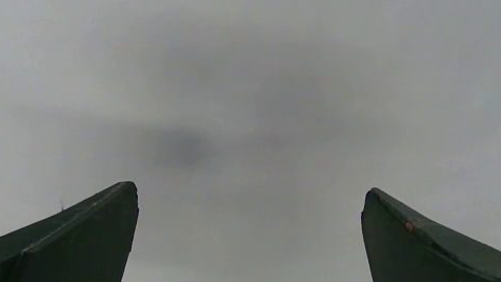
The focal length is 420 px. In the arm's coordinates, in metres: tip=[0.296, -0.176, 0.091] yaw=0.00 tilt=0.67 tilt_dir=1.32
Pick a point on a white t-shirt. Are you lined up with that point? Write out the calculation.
White t-shirt: at (258, 56)
Going straight down, the gripper lands at: (227, 146)
Offset right in the image ≈ 0.017 m
Offset up in the image ≈ 0.047 m
Image right, in the arm's axes = (cos(yaw), sin(yaw)) = (cos(0.00), sin(0.00)) = (1.000, 0.000)
Image up, in the arm's axes = (-sin(yaw), cos(yaw)) = (0.000, 1.000)
Move = offset right × image right + offset up × image up = 0.017 × (1.000, 0.000) + 0.047 × (0.000, 1.000) = (0.017, 0.047) m
Goal = tip + move = (0.296, -0.176) + (0.017, 0.047) = (0.313, -0.129) m
Distance to move = √(0.017² + 0.047²) = 0.050 m
Lined up (within 0.02 m)? 0.050 ≥ 0.02, so no
